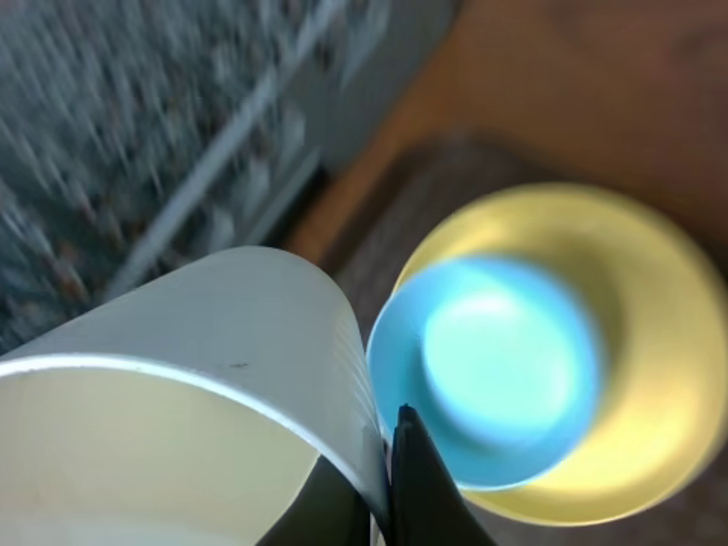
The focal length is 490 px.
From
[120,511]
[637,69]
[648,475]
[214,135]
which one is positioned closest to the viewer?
[120,511]

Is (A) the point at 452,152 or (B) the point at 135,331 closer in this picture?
(B) the point at 135,331

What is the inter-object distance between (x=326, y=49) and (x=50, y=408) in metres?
0.27

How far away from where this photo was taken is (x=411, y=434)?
83 millimetres

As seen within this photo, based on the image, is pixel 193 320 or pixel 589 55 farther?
pixel 589 55

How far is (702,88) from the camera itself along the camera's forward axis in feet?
1.00

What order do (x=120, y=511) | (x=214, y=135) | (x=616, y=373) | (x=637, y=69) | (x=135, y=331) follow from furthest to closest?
(x=214, y=135) → (x=637, y=69) → (x=616, y=373) → (x=120, y=511) → (x=135, y=331)

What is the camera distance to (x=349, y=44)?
0.32m

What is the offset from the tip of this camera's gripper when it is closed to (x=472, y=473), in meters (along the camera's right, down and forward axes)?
(0.055, 0.070, 0.161)

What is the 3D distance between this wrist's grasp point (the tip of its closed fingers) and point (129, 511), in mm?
65

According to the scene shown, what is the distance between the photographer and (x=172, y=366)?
0.07m

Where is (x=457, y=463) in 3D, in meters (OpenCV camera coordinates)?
(0.051, 0.104, 0.268)

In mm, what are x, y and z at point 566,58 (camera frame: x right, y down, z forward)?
(145, -153, 346)

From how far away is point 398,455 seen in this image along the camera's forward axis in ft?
0.25

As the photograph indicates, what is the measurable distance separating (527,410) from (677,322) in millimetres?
96

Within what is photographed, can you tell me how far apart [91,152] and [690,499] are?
1.741 feet

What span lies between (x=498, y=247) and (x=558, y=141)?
90 millimetres

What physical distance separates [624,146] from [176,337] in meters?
0.32

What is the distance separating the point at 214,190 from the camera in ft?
0.98

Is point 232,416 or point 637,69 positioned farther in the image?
point 637,69

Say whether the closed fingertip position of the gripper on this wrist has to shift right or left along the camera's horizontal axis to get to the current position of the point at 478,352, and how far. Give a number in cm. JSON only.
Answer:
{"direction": "right", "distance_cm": 6.9}

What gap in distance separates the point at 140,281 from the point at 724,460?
0.33 metres

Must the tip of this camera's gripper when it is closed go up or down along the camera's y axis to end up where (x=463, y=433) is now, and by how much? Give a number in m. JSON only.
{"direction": "down", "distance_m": 0.061}

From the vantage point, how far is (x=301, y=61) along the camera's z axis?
0.977ft

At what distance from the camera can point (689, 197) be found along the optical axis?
29.1cm

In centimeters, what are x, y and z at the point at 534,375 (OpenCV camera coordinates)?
(10.1, 6.0, 28.8)

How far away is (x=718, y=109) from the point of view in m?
0.30
